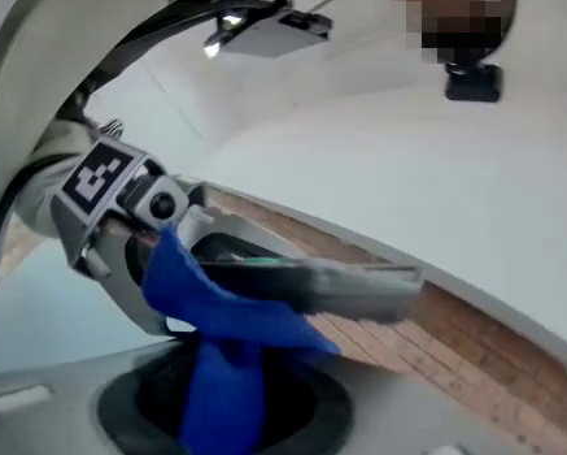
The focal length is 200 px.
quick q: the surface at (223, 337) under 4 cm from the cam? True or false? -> false
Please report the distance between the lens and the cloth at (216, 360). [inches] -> 2.9 in
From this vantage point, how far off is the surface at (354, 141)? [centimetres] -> 120.5 cm
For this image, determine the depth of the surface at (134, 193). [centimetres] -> 8.5 cm
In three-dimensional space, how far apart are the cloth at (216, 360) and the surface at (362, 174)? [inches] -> 40.8 in
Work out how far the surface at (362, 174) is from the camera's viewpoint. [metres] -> 0.967 m
